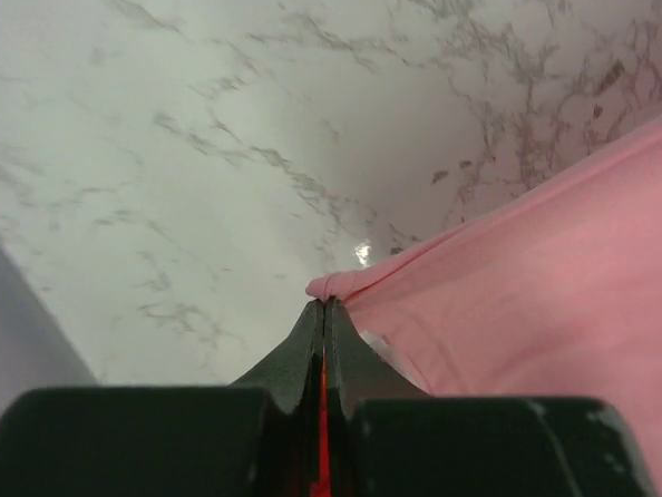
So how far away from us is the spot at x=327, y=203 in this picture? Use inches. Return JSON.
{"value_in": 13.2}

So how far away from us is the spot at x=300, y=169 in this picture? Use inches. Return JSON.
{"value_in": 13.2}

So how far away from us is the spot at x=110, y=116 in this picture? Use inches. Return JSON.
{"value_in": 14.0}

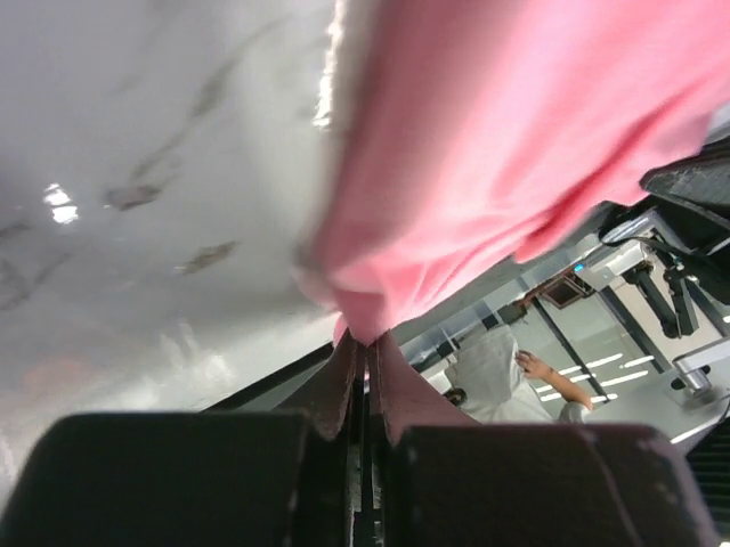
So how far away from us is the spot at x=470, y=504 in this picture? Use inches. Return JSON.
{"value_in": 1.2}

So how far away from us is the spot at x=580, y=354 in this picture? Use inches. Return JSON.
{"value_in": 154.3}

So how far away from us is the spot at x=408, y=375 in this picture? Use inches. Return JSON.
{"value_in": 3.9}

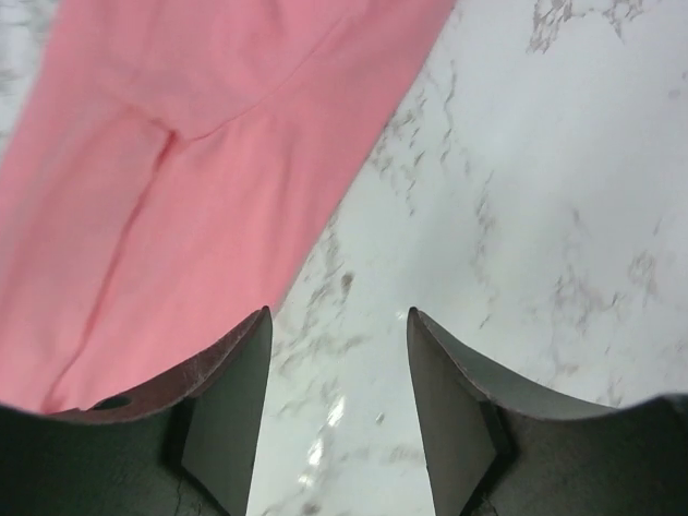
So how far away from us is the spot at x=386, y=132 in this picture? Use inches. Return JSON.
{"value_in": 10.6}

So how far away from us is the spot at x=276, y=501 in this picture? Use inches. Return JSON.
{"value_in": 11.8}

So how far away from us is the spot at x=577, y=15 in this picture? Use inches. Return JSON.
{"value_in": 10.0}

